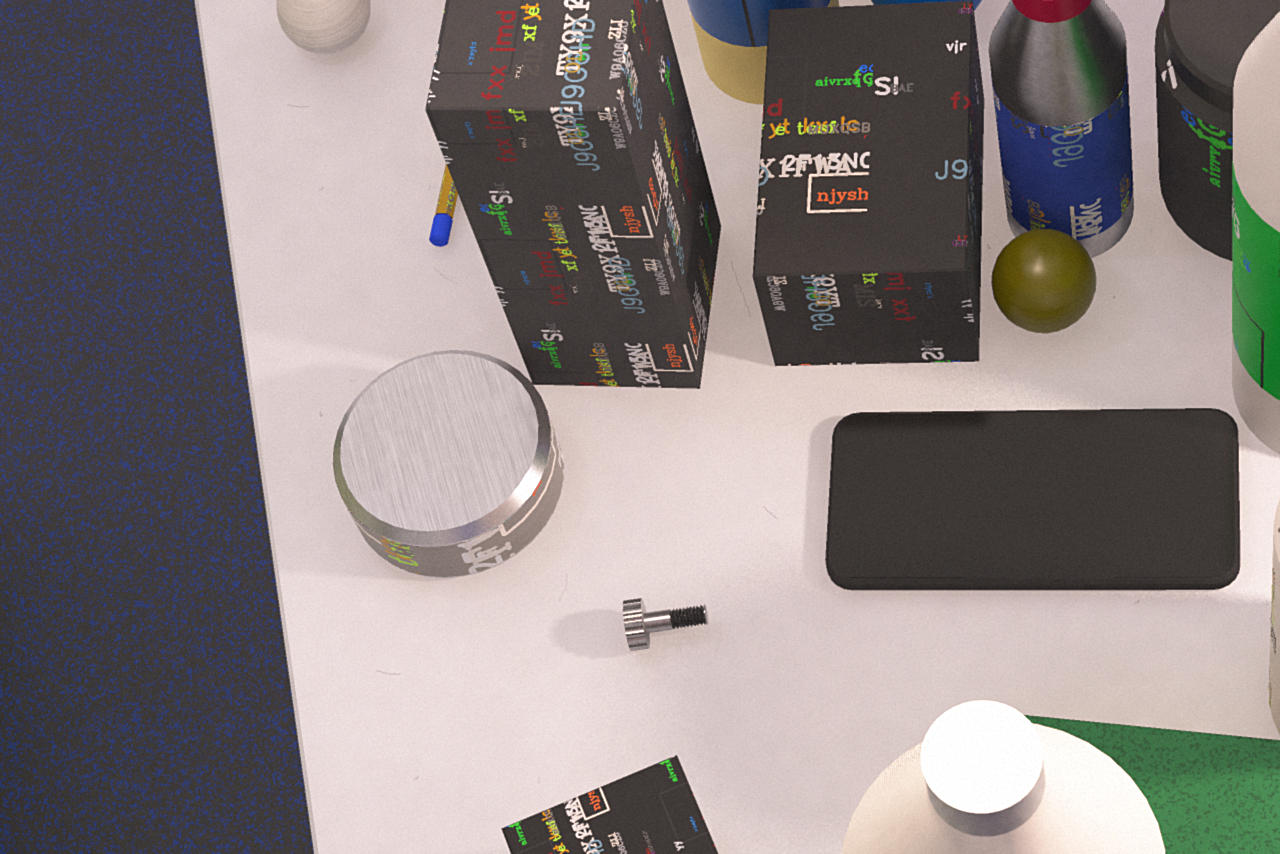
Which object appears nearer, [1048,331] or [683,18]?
[1048,331]

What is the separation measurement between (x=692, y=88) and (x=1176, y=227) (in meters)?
0.210

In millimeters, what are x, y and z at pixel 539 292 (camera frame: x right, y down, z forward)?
(-38, -50, 1130)

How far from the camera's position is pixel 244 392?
6.615 ft

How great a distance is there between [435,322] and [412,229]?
0.155 feet

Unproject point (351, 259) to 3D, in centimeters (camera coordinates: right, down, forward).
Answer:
(-11.8, -6.9, 123.9)

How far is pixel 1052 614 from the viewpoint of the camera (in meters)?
1.109

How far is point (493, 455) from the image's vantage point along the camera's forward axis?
1.141 meters

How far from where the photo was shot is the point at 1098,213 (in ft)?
3.791

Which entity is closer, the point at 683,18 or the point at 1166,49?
the point at 1166,49

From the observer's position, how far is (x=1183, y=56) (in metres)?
1.085

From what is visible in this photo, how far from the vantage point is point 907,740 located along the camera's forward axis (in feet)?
3.588

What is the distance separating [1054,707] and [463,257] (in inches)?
12.27

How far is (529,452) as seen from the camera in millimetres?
1139

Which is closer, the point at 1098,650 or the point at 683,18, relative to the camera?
the point at 1098,650

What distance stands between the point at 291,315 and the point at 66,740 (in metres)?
0.755

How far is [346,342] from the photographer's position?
3.999 ft

